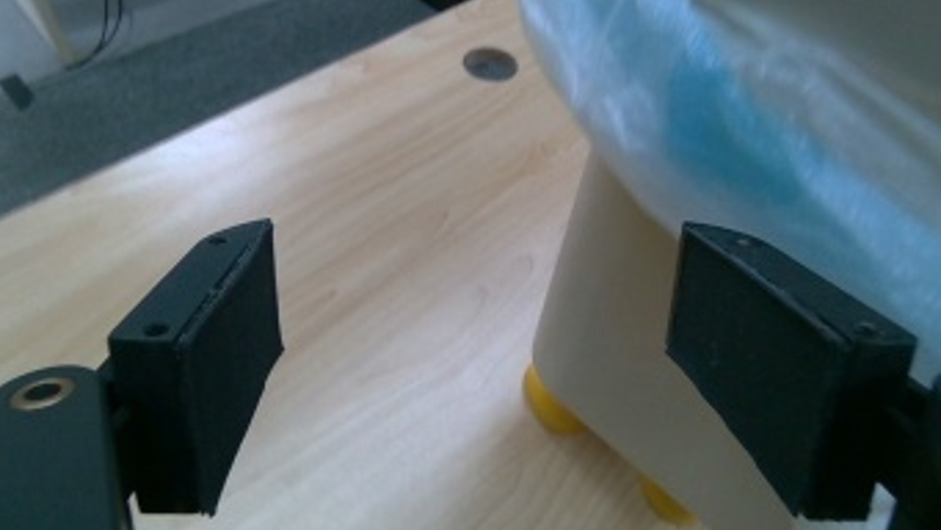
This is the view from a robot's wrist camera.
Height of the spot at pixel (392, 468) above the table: 0 centimetres
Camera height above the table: 32 centimetres
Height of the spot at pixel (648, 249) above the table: 19 centimetres
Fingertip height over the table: 23 centimetres
